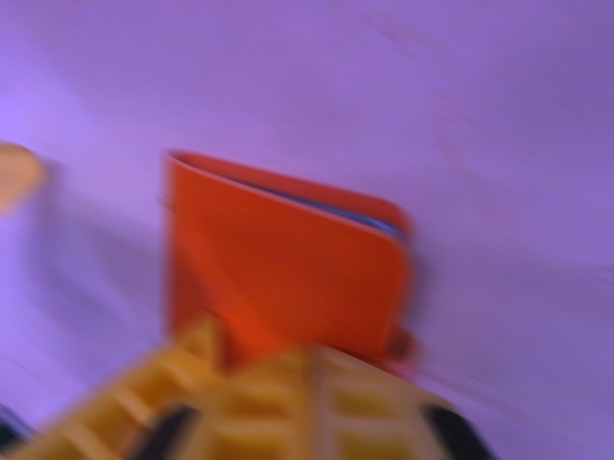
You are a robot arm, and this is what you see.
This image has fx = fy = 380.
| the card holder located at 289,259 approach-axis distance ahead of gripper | 10 millimetres |
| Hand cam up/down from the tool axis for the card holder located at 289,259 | Up |
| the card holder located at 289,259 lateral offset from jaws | Left 5 millimetres |
